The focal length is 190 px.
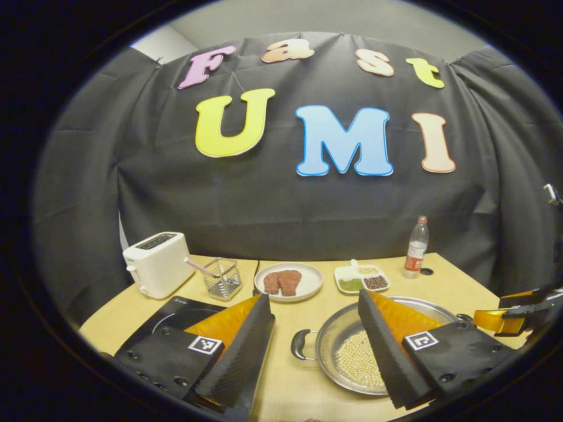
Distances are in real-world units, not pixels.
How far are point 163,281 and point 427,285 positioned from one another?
809 mm

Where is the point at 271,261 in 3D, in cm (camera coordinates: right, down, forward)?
(-4.5, 23.0, 73.6)

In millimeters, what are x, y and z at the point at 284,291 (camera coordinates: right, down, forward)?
(1, 260, 491)

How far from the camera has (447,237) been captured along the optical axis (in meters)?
0.566

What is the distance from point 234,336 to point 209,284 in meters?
0.481

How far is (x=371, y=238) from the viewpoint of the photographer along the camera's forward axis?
65.0 centimetres

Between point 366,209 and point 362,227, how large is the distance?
0.263 ft

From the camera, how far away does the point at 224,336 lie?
83 millimetres

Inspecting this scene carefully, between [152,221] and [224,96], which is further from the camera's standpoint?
[152,221]

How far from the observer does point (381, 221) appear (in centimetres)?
63.3

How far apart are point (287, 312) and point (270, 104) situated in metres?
0.811

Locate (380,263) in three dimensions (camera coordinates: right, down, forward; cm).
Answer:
(36.3, 22.4, 60.0)

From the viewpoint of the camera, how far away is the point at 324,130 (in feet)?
2.047

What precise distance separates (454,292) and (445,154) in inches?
24.38

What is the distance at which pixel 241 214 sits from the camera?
71.7 cm

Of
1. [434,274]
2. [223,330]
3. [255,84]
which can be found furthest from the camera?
[255,84]

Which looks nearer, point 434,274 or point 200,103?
point 434,274

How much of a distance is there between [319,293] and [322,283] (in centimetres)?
5.5

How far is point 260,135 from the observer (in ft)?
2.162

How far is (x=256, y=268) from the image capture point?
25.72 inches

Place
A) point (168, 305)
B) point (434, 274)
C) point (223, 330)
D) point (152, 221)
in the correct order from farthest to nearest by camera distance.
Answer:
1. point (152, 221)
2. point (434, 274)
3. point (168, 305)
4. point (223, 330)

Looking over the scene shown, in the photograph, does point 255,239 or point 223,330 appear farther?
point 255,239

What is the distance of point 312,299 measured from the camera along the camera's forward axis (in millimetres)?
460
